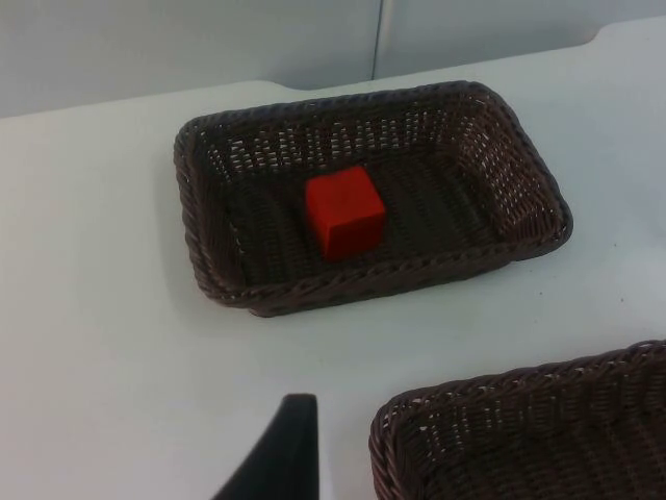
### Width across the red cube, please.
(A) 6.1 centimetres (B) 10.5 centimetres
A

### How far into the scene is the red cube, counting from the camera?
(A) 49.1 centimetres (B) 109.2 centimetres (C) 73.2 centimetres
A

